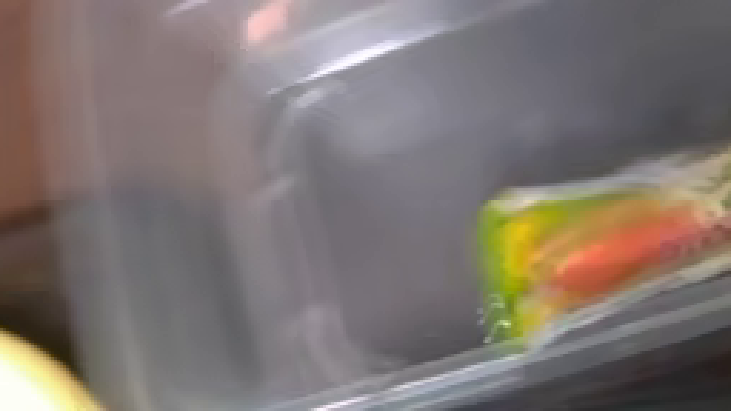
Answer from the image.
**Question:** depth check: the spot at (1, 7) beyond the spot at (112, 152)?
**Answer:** yes

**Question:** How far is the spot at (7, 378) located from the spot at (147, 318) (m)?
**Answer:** approx. 0.129 metres

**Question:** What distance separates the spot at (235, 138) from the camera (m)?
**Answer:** approx. 0.329 metres

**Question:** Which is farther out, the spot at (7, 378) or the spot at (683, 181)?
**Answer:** the spot at (7, 378)

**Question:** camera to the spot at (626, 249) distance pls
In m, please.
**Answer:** approx. 0.253 metres

